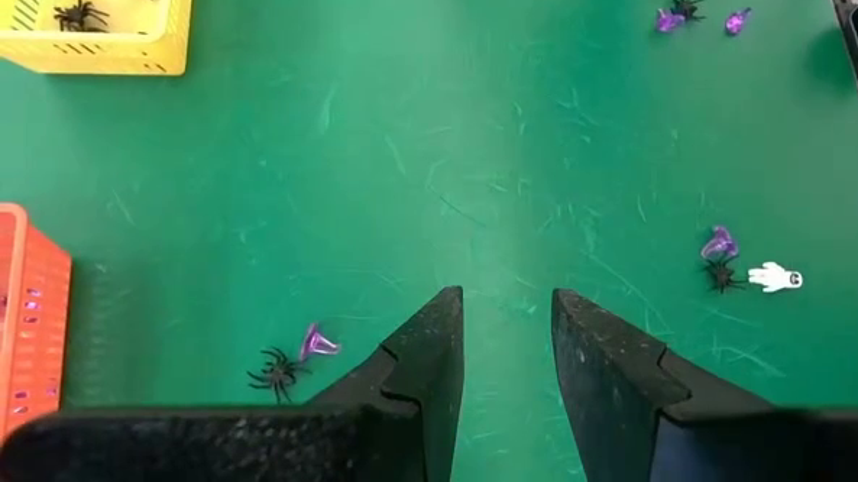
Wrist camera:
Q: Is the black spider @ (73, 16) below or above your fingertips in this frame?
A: above
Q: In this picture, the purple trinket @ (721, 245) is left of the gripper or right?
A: right
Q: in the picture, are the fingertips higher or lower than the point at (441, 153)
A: lower
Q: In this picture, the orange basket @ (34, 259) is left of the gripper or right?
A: left
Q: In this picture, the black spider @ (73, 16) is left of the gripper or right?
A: left
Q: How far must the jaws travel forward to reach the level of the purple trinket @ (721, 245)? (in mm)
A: 213
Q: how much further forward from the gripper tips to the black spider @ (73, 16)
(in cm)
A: 23.7
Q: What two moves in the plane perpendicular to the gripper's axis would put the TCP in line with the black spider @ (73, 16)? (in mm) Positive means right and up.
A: -271, 81
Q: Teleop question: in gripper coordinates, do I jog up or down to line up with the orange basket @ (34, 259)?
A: down
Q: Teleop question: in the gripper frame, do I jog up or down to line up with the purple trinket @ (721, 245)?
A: down
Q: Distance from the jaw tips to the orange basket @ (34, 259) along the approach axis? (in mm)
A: 114
